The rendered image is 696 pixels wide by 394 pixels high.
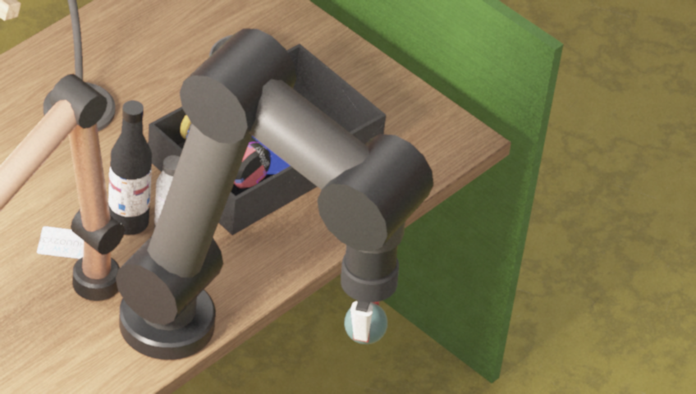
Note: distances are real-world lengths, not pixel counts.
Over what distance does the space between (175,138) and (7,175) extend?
602mm

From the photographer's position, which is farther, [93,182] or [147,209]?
[147,209]

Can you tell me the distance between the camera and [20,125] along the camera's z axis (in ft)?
13.326

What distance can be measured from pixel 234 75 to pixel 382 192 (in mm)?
239

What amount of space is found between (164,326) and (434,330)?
0.981m

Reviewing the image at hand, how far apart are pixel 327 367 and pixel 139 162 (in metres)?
0.876

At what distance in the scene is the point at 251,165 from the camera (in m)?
3.924

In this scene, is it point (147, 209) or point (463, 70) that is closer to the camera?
point (147, 209)

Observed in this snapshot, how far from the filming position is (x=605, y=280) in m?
4.788

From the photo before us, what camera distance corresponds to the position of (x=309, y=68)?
4.135 m

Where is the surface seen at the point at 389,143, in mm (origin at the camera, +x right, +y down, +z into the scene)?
(52, -68, 3368)

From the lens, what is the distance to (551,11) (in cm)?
529.2

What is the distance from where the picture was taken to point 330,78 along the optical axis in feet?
13.461

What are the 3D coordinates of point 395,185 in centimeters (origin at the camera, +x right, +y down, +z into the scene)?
(5.9, -1.5, 332.9)

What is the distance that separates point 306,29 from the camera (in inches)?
168.18

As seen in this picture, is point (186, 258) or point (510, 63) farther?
point (510, 63)

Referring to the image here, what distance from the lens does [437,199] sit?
4.046 m

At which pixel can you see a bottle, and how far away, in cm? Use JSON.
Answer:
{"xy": [130, 172], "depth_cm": 382.8}
